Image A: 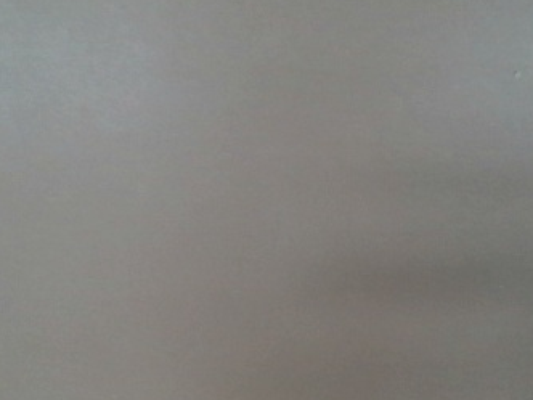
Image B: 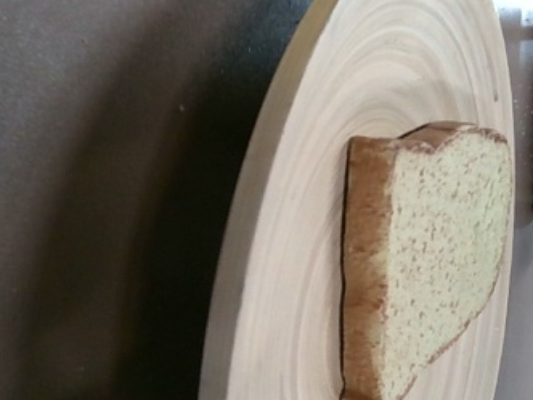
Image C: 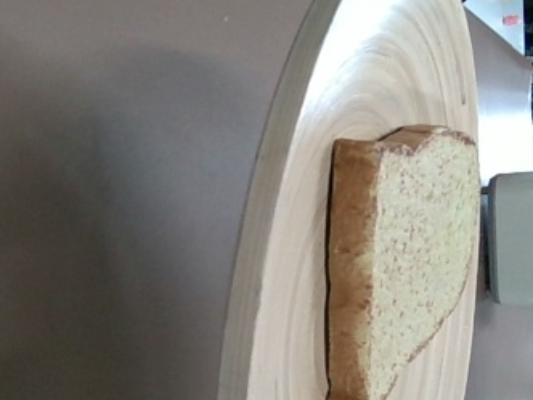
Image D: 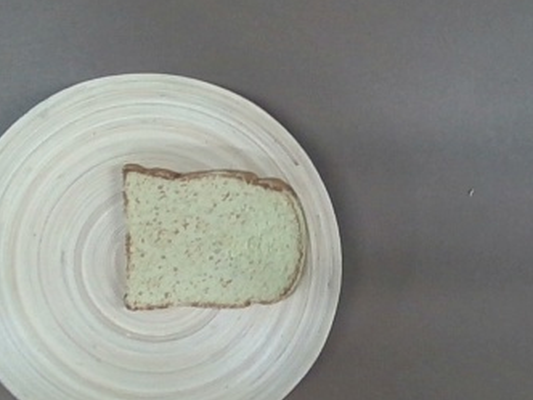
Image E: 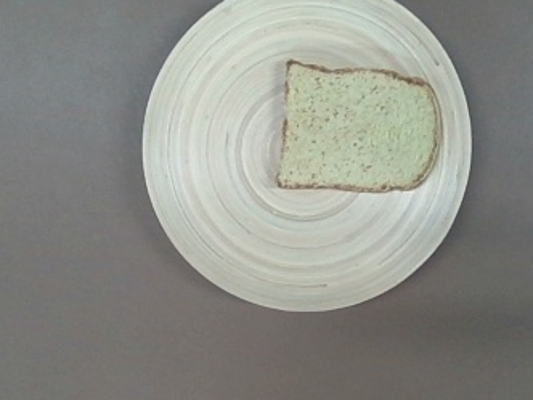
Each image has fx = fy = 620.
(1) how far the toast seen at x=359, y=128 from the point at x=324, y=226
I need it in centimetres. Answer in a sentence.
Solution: Between the toast seen at x=359, y=128 and the point at x=324, y=226, the distance is 10.0 cm.
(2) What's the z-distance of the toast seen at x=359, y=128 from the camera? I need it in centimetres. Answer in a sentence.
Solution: The z-distance from the camera to the toast seen at x=359, y=128 is 57.8 cm.
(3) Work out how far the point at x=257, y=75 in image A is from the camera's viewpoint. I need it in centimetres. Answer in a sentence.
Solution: From the lens, the point at x=257, y=75 in image A is about 58.4 cm away.
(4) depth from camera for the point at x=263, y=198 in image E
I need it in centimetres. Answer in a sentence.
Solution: Measured from the camera, the point at x=263, y=198 in image E is 61.2 cm away.
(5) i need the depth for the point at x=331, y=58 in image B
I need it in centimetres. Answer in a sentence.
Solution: The camera sees the point at x=331, y=58 in image B at a depth of 18.4 cm.
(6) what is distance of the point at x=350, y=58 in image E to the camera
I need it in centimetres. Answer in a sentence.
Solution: Measured from the camera, the point at x=350, y=58 in image E is 58.3 cm away.
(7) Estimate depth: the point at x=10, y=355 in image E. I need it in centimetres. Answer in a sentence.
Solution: The point at x=10, y=355 in image E sits 64.7 cm from the camera.
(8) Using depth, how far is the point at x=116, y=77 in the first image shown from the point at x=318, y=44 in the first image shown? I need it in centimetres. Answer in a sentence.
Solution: The segment joining the point at x=116, y=77 in the first image shown and the point at x=318, y=44 in the first image shown has a length of 18.7 cm.
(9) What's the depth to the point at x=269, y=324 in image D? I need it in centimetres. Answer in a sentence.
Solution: The point at x=269, y=324 in image D lies at roughly 51.6 cm from the camera.
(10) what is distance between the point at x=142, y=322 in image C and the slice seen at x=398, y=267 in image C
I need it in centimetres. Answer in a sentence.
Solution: The straight-line distance between the point at x=142, y=322 in image C and the slice seen at x=398, y=267 in image C is 16.2 cm.
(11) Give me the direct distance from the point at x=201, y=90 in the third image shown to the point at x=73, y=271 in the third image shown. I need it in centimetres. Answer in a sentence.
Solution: From the point at x=201, y=90 in the third image shown to the point at x=73, y=271 in the third image shown it is 15.8 cm.
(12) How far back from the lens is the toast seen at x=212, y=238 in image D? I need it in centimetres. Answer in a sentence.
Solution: The camera is separated from the toast seen at x=212, y=238 in image D by 49.4 cm.
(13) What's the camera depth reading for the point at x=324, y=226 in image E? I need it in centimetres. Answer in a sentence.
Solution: The point at x=324, y=226 in image E appears at a camera distance of 60.9 cm.
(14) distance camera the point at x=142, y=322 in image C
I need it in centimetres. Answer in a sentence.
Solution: In camera coordinates, the point at x=142, y=322 in image C has a depth of 35.1 cm.
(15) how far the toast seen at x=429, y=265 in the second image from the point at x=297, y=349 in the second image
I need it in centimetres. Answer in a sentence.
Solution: Measured in 3D, the distance from the toast seen at x=429, y=265 in the second image to the point at x=297, y=349 in the second image is 8.3 cm.
